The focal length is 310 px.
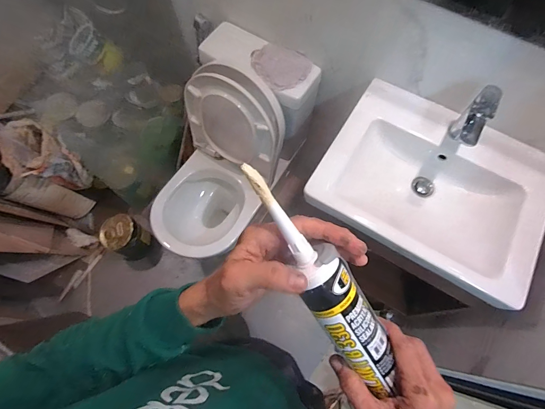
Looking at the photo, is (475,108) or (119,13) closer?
(475,108)

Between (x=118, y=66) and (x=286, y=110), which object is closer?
(x=286, y=110)

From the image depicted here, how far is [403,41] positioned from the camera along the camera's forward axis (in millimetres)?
787

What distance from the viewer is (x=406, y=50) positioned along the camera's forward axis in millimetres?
798

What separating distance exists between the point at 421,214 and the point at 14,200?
1.712m

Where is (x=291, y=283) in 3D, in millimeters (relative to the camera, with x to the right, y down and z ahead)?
(16, 63, 247)

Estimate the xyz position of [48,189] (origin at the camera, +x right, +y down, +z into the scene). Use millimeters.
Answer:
(-1072, -72, 1530)

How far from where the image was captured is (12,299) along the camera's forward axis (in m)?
1.345

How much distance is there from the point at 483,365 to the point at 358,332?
809mm

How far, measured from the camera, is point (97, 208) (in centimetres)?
167.1

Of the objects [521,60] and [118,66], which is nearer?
[521,60]

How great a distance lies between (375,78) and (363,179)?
31.7cm

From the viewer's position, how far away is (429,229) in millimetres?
814

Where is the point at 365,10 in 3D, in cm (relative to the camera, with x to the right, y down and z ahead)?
(24.2, -50.0, 79.6)

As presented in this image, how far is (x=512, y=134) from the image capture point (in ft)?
2.726

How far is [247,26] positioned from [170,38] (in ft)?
2.134

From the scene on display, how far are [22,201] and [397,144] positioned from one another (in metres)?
1.642

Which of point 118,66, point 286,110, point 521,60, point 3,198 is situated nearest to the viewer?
point 521,60

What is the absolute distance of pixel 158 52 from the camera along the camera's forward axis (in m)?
1.593

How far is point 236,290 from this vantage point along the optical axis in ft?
0.820

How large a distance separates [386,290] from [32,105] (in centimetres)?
200.7

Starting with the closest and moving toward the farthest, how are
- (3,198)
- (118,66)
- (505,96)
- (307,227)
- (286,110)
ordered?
(307,227)
(505,96)
(286,110)
(3,198)
(118,66)

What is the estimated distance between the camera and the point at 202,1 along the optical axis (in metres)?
1.074
